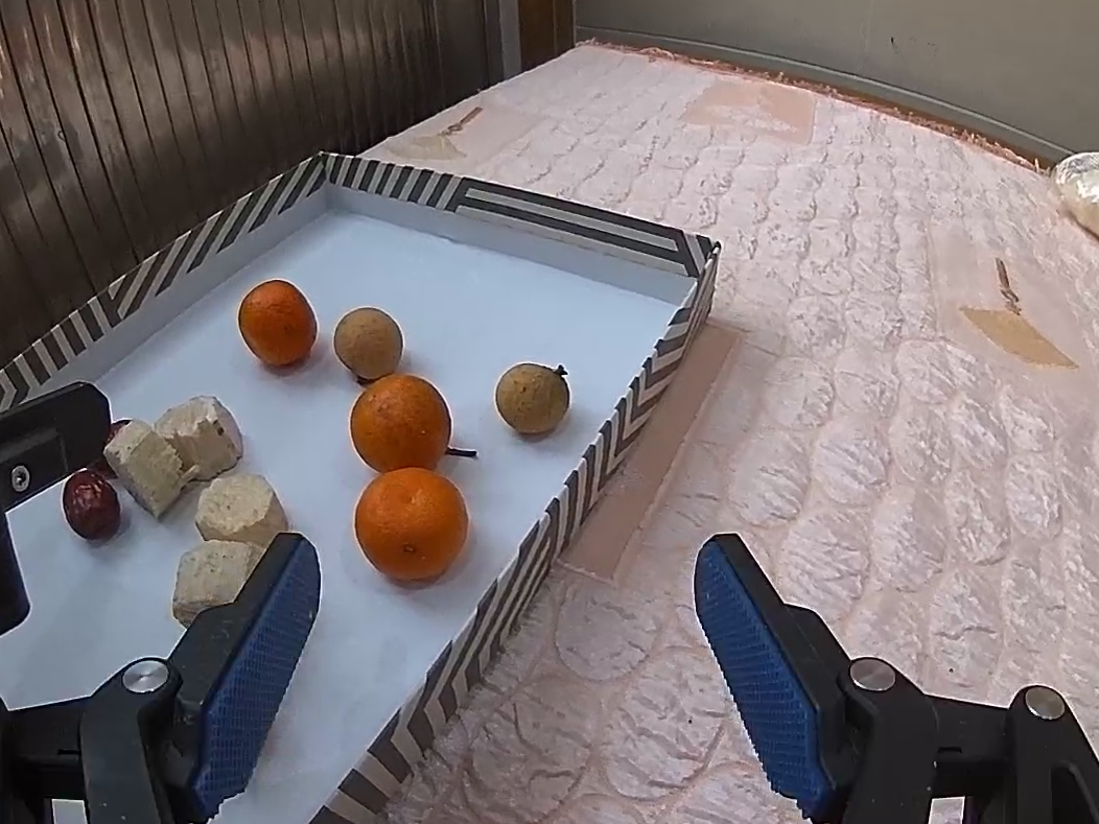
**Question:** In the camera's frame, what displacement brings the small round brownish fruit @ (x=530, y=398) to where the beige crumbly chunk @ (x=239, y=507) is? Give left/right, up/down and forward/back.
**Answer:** 89 millimeters to the left; 33 millimeters down; 23 millimeters back

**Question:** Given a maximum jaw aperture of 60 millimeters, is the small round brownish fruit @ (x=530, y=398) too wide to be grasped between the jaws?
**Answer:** no

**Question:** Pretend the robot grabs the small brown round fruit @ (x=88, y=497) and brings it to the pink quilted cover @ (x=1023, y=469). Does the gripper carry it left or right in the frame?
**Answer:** right

